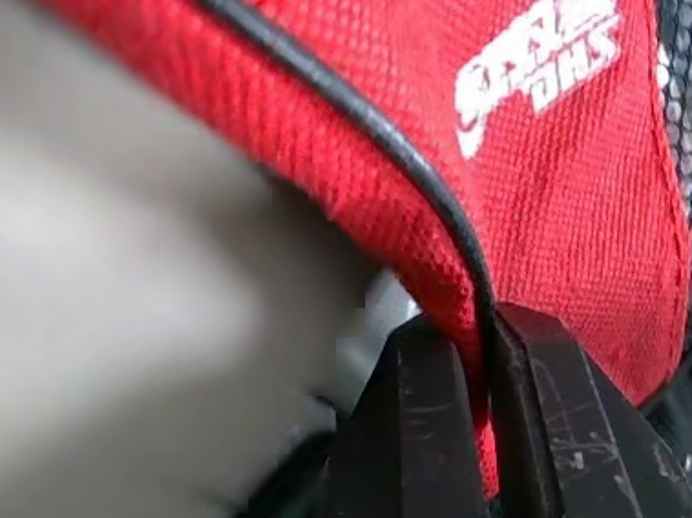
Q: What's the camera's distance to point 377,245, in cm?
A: Depth: 8.0 cm.
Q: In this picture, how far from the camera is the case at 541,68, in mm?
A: Close to 113 mm.
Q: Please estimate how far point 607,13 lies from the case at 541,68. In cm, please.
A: Roughly 2.1 cm.
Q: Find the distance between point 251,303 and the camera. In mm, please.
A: That's 91 mm.
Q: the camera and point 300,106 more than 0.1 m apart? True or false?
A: false
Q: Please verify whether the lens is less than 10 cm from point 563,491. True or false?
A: true
